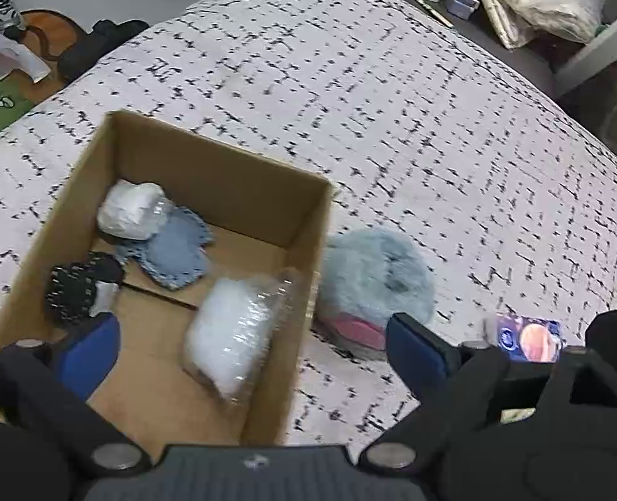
**Question:** Along the viewing direction, how far away is the spot at (x=156, y=241)? A rough figure will do.
**Answer:** approx. 31 cm

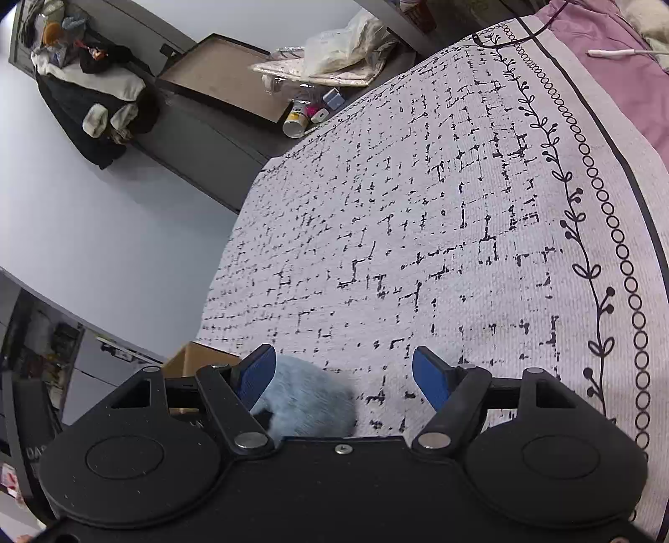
**Question:** Along the viewing direction, how far away is the spot at (x=473, y=400)? A rough figure will do.
**Answer:** approx. 7 cm

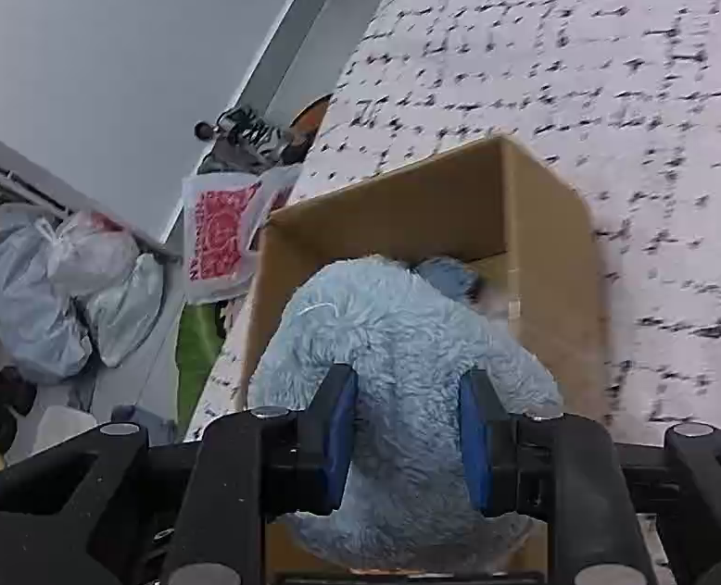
**Question:** Along the viewing direction, how far away is the spot at (x=102, y=181)? A rough figure will do.
**Answer:** approx. 136 cm

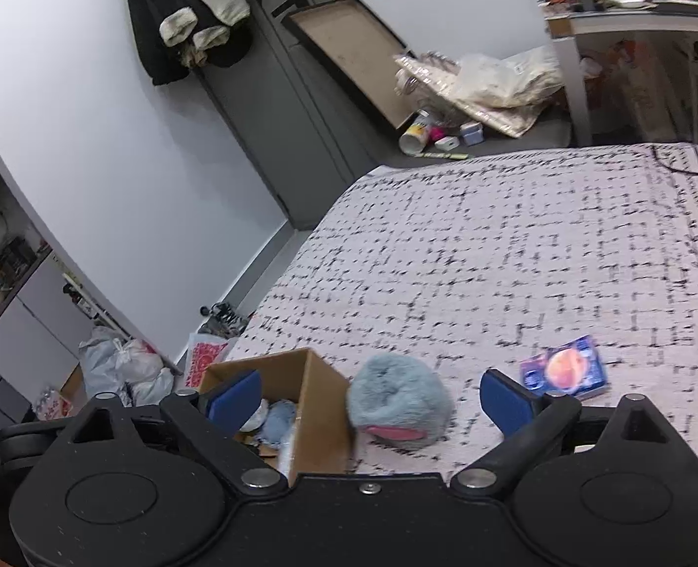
**Question:** Along the viewing direction, how far away is the spot at (x=413, y=43)? A rough figure will do.
**Answer:** approx. 93 cm

